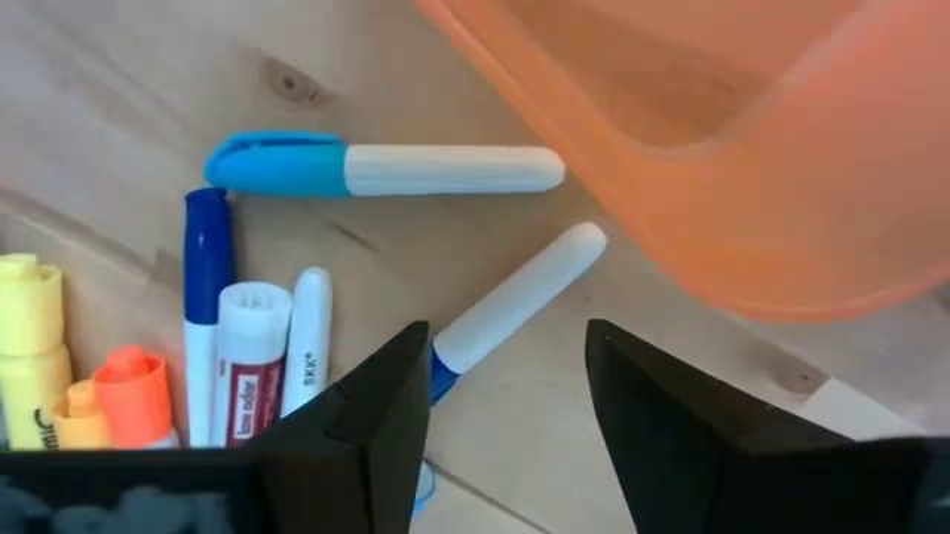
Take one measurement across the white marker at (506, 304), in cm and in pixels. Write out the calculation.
Physical size ≈ 1.1 cm
Edge pixels: (493, 290), (522, 322)
Size in the image = √((522 - 493)² + (322 - 290)²) = 43 px
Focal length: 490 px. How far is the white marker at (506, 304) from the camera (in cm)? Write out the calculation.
Depth = focal length · physical size / size in the image = 490 · 1.1 / 43 = 12.5 cm
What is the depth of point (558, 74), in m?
0.11
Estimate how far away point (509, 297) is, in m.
0.12
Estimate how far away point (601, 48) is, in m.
0.11
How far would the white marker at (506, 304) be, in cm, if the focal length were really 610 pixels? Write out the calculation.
Depth = focal length · physical size / size in the image = 610 · 1.1 / 43 = 15.6 cm
